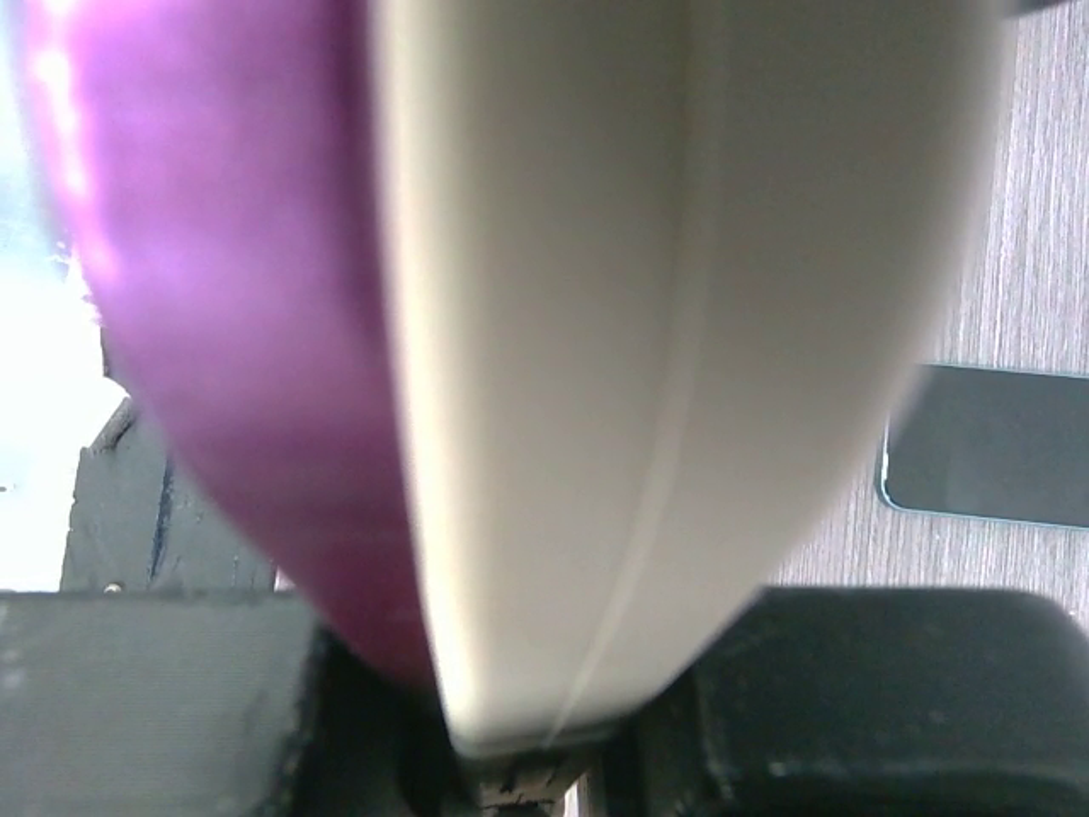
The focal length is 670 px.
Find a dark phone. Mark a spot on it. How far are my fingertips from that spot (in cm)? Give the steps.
Where the fingertips would meet: at (534, 488), depth ≈ 14.9 cm
Dark phone: at (989, 443), depth ≈ 31.0 cm
Forward = object depth - fingertip depth = 31.0 - 14.9 = 16.1 cm
Right of the fingertips ≈ 21.1 cm
Down from the fingertips ≈ -0.1 cm
Straight-line distance = sqrt(forward^2 + right^2 + down^2) = sqrt(16.1^2 + 21.1^2 + (-0.1)^2) = 26.5 cm
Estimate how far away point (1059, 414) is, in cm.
30.9
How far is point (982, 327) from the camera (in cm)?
31.7
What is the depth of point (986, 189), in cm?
32.0
